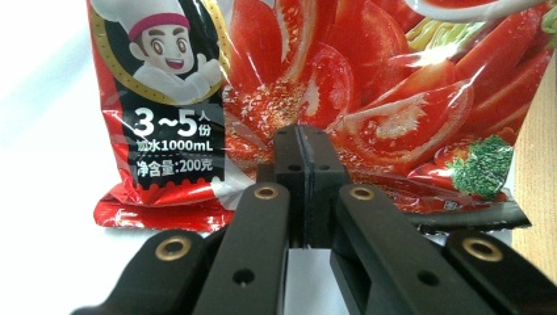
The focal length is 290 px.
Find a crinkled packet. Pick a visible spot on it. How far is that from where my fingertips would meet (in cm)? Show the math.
Where the fingertips would meet: pixel (302, 176), depth: about 11.4 cm
Crinkled packet: pixel (223, 70), depth: about 10.8 cm
Forward = object depth - fingertip depth = 10.8 - 11.4 = -0.6 cm
Right of the fingertips: about -3.0 cm
Down from the fingertips: about -4.1 cm
Distance = sqrt(forward^2 + right^2 + down^2) = sqrt((-0.6)^2 + (-3.0)^2 + (-4.1)^2) = 5.1 cm
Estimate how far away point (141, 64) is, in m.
0.10
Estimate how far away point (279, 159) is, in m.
0.09
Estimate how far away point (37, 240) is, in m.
0.11
